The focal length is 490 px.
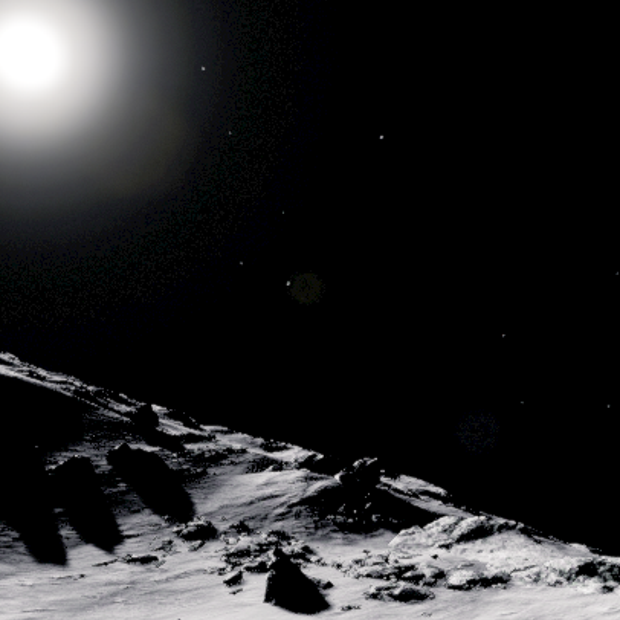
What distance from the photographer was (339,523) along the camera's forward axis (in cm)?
3637

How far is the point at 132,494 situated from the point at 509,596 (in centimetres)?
3416

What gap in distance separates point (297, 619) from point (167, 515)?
22.9 m

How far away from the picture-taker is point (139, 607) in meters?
24.3

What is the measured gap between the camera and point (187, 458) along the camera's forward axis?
2128 inches

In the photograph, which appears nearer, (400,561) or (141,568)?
(400,561)

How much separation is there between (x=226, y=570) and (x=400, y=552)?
10866 millimetres

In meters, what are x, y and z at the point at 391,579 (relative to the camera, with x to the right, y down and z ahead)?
(4.21, 14.07, 23.26)

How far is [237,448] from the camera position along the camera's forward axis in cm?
5862

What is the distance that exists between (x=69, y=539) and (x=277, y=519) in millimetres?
14112

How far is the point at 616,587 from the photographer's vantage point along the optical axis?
19.5m

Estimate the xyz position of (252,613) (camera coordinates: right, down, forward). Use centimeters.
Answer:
(-246, 1390, 2121)

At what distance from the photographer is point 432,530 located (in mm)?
33775

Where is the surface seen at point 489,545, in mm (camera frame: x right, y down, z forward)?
(12023, 16211, 29820)

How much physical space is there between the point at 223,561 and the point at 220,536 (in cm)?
492

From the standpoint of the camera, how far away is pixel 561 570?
71.9 feet

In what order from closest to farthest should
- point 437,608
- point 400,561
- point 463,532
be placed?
point 437,608, point 400,561, point 463,532

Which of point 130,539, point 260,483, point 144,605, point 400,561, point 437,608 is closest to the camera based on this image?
point 437,608

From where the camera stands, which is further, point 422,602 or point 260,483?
point 260,483

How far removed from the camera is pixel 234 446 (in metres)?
59.8

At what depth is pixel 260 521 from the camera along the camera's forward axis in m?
38.0

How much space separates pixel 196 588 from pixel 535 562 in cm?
1876
